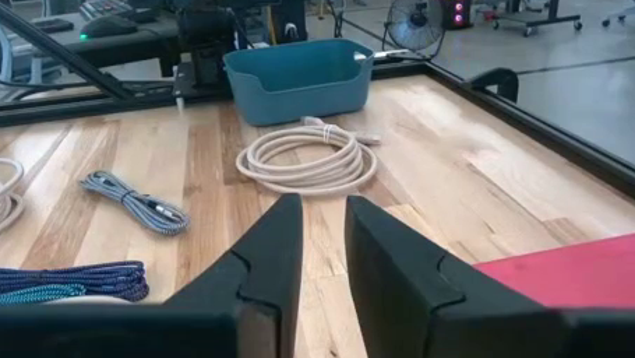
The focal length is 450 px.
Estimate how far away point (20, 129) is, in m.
0.686
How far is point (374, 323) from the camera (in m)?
0.083
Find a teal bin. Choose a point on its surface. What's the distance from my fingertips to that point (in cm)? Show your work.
Where the fingertips would meet: pixel (326, 214), depth ~ 10.9 cm
Teal bin: pixel (288, 95), depth ~ 59.6 cm
Ahead = object depth - fingertip depth = 59.6 - 10.9 = 48.7 cm
Right of the fingertips ~ -0.3 cm
Down from the fingertips ~ -7.3 cm
Straight-line distance = sqrt(ahead**2 + right**2 + down**2) = sqrt(48.7**2 + (-0.3)**2 + (-7.3)**2) = 49.2 cm
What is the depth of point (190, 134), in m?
0.610
